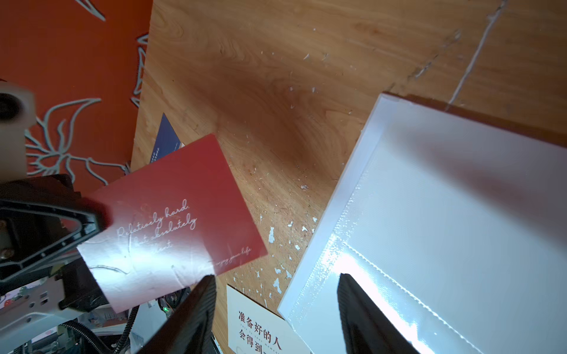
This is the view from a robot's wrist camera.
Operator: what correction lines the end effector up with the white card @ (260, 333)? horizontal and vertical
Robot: Approximately 2.4 cm to the left and 20.3 cm down.
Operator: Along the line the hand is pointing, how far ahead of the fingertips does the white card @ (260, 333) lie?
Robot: 8.3 cm forward.
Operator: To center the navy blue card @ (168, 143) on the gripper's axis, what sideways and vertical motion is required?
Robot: To center the navy blue card @ (168, 143) on the tool axis, the gripper moves 22.7 cm to the left and 4.1 cm down.
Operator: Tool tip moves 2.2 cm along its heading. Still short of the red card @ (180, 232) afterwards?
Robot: Yes.
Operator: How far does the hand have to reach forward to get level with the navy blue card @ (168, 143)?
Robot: Around 32.5 cm to go.
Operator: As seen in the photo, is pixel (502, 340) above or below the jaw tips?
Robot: Pixel (502, 340) appears below the jaw tips in the photo.
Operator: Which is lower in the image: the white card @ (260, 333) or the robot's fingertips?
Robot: The white card @ (260, 333) is lower in the image.
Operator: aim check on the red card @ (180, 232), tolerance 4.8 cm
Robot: No.
